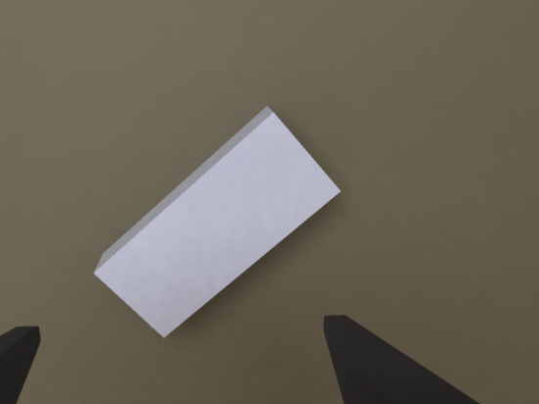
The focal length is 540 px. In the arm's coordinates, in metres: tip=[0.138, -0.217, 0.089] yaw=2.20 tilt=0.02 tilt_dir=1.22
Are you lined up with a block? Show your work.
Block: at (216, 224)
Spot straight below the gripper: (190, 232)
Error right in the picture ≈ 0.011 m
Error up in the picture ≈ 0.003 m
Picture right, in the arm's axes = (cos(yaw), sin(yaw)) = (cos(2.20), sin(2.20)) = (-0.589, 0.808)
Picture up, in the arm's axes = (-sin(yaw), cos(yaw)) = (-0.808, -0.589)
Move = error right * picture right + error up * picture up = 0.011 * (-0.589, 0.808) + 0.003 * (-0.808, -0.589) = (-0.009, 0.007) m
Target = tip + move = (0.138, -0.217) + (-0.009, 0.007) = (0.129, -0.210) m
Length of the move = sqrt((-0.009)^2 + 0.007^2) = 0.011 m
Lined up (within 0.02 m)? 0.011 < 0.02, so yes
